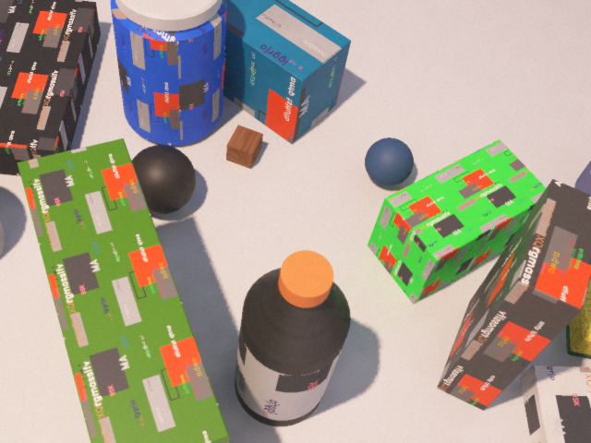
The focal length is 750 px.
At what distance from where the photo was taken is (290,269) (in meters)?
0.419

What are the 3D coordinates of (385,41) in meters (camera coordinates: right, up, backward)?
(0.093, 0.185, -0.771)

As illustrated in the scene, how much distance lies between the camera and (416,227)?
0.562m

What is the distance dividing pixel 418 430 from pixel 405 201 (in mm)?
171

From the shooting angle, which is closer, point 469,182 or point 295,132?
point 469,182

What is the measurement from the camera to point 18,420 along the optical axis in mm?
526

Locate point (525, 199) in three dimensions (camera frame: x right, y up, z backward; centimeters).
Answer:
(18.1, 1.7, -58.8)

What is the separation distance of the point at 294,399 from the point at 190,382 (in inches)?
4.58

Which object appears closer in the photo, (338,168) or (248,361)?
(248,361)

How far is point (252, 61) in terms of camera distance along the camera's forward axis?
2.107ft

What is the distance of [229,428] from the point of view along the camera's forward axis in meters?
0.539

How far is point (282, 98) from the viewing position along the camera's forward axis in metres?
0.649

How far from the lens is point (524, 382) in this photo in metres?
0.576

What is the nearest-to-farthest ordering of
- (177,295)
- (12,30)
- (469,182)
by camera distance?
(177,295) < (469,182) < (12,30)

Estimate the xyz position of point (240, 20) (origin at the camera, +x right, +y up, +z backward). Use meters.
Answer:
(-0.047, 0.172, -0.644)

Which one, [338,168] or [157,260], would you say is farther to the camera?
[338,168]

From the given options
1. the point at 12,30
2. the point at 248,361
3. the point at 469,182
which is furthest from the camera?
the point at 12,30

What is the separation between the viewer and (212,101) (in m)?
0.642

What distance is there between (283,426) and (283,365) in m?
0.117

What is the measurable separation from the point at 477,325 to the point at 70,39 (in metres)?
0.431

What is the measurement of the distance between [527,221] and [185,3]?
0.954ft

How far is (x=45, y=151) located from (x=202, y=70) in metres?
0.143

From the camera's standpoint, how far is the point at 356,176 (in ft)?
2.210
